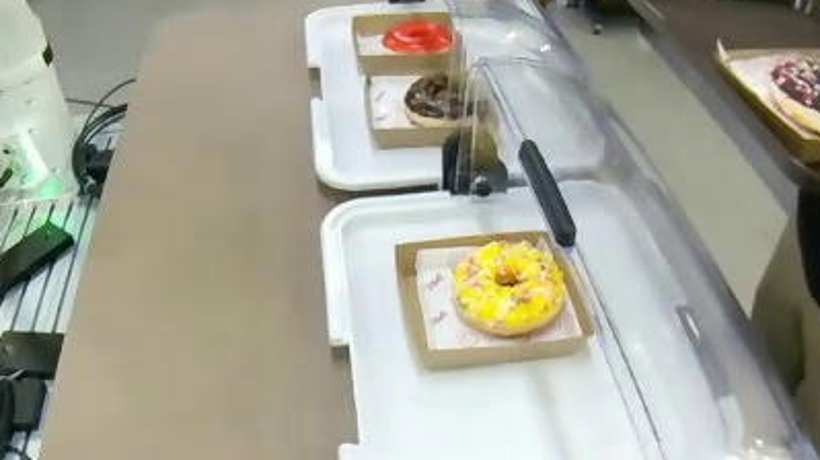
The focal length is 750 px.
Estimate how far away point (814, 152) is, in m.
0.44
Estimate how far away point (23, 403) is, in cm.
77.1
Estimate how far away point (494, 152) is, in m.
0.68
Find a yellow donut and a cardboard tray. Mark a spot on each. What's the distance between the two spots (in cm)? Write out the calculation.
Yellow donut: pixel (510, 290), depth ≈ 59.6 cm
Cardboard tray: pixel (568, 331), depth ≈ 58.4 cm
Offset in the image plane ≈ 5.7 cm
Depth offset = 59.6 - 58.4 = 1.2 cm
Total distance = √(offset in the image plane² + depth offset²) = √(5.7² + 1.2²) = 5.8 cm
